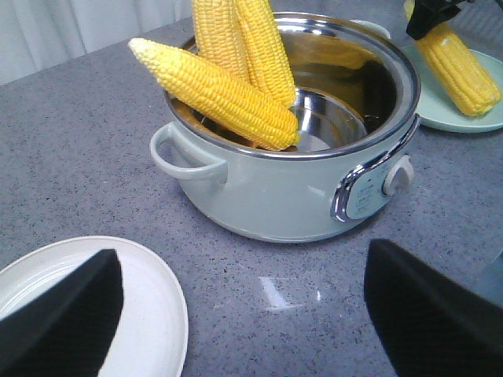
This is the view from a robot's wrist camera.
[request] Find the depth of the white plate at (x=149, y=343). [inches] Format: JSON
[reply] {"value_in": 12.9}
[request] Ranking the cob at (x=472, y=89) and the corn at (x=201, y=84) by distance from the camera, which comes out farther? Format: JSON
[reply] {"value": "cob"}
